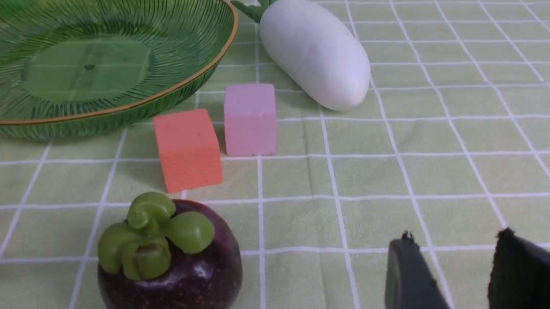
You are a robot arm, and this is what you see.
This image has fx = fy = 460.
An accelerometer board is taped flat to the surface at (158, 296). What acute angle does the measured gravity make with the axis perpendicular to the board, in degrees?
Approx. 58°
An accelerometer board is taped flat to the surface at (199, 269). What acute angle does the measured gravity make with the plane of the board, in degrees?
Approx. 45°
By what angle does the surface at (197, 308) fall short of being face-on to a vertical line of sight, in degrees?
Approx. 73°
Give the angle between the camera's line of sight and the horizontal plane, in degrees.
Approx. 43°
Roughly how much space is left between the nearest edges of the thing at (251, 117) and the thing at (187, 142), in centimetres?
Approx. 1 centimetre
